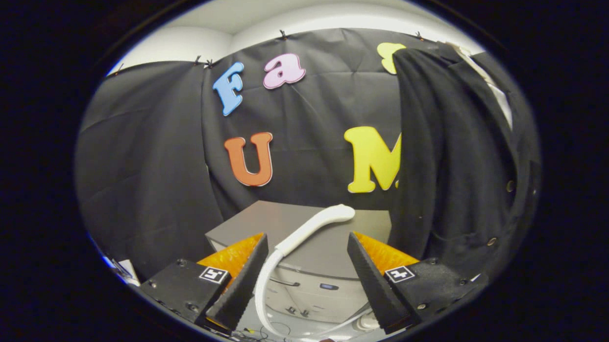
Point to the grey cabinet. (266,225)
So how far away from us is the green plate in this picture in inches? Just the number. Not in frame.
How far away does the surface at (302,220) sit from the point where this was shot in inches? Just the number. 17.1
